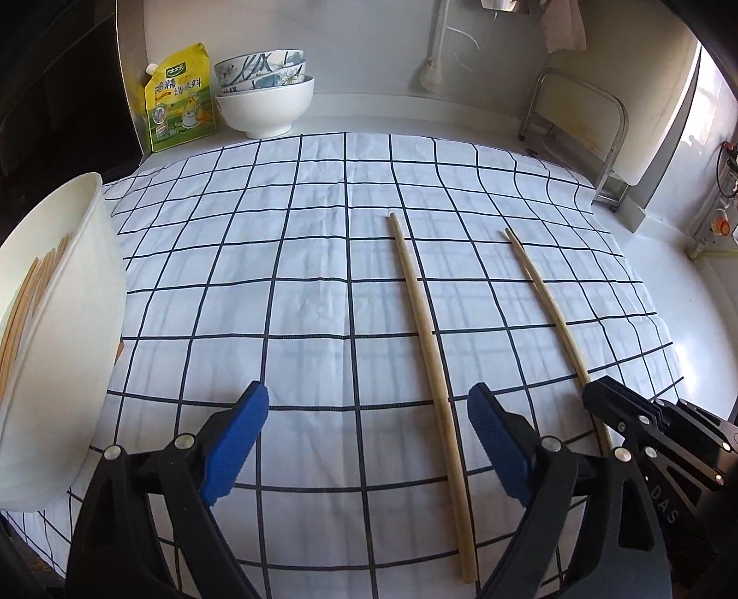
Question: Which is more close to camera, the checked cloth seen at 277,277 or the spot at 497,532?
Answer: The spot at 497,532

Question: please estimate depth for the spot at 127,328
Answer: 14 cm

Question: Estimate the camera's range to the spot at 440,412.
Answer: 13 cm

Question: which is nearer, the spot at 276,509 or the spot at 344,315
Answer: The spot at 276,509

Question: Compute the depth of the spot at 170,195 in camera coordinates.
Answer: 22 cm

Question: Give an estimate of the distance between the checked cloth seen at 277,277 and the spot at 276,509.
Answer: 13 cm

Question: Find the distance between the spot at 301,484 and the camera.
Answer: 10 cm

